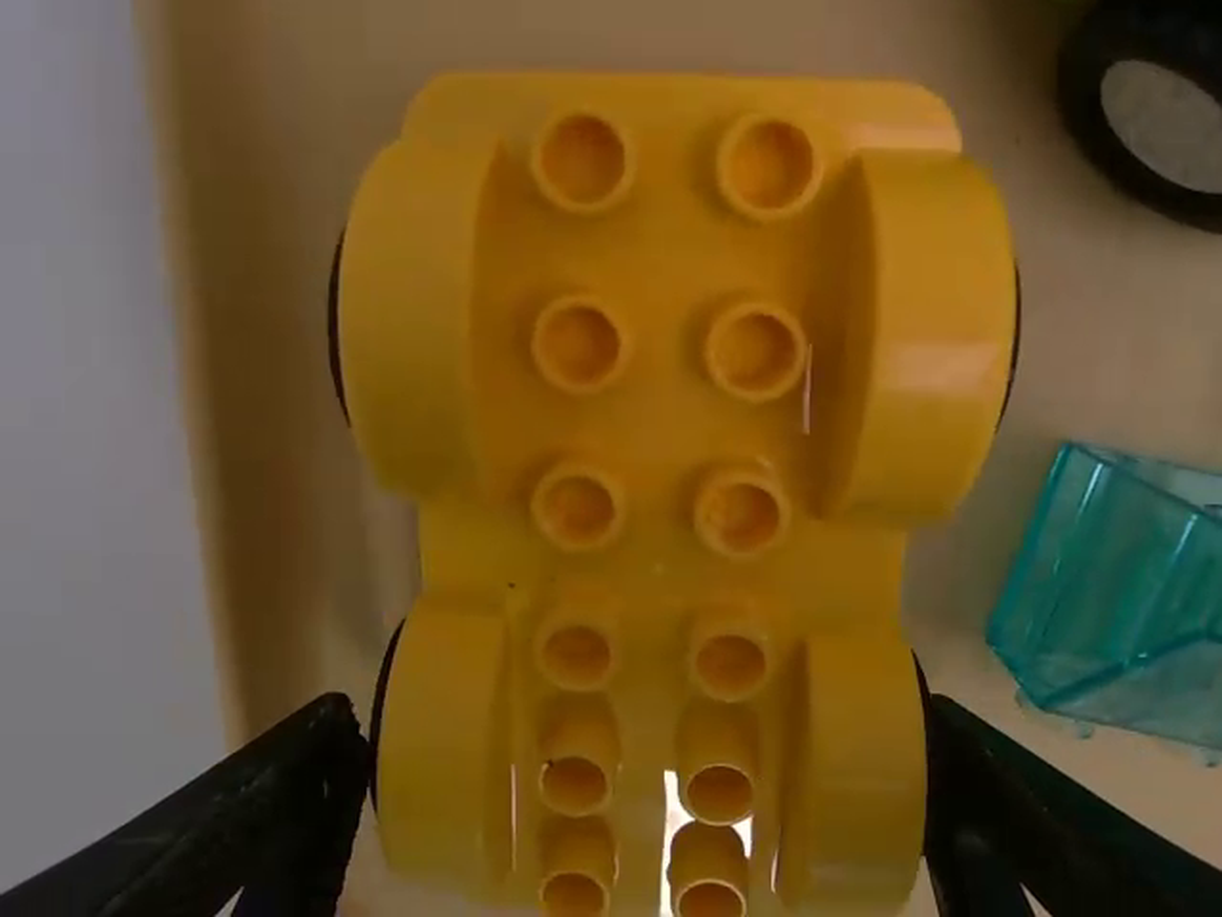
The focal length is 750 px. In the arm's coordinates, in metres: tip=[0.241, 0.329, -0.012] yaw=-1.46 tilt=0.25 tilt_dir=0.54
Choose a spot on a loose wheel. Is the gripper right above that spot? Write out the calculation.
Loose wheel: at (1087, 104)
Where the gripper would land: (631, 736)
Error right in the picture: about 0.048 m
Error up in the picture: about 0.074 m
Picture right, in the arm's axes = (cos(yaw), sin(yaw)) = (cos(-1.46), sin(-1.46)) = (0.111, -0.994)
Picture up, in the arm's axes = (-sin(yaw), cos(yaw)) = (0.994, 0.111)
Move = error right * picture right + error up * picture up = 0.048 * (0.111, -0.994) + 0.074 * (0.994, 0.111) = (0.079, -0.039) m
Goal = tip + move = (0.241, 0.329) + (0.079, -0.039) = (0.320, 0.290) m
Length of the move = sqrt(0.079^2 + (-0.039)^2) = 0.088 m
Lined up (within 0.02 m)? 0.088 >= 0.02, so no
